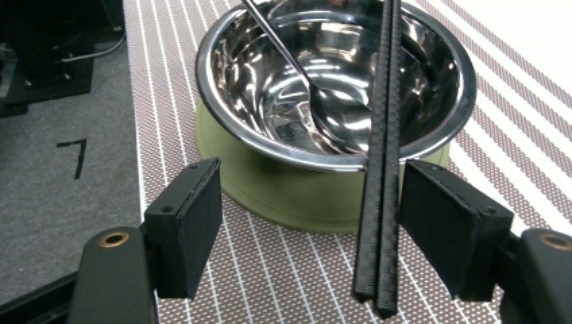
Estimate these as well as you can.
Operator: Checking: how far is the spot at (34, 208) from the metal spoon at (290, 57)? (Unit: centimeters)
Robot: ~107.3 centimeters.
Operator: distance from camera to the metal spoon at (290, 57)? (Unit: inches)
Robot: ~6.8 inches.
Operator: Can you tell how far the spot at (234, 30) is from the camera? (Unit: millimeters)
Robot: ~165 millimeters.
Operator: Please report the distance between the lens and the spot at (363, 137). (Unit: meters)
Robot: ~0.158 meters.
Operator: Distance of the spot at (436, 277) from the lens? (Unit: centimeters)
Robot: ~13.8 centimeters.
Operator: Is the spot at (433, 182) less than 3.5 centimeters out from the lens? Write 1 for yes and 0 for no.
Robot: 0
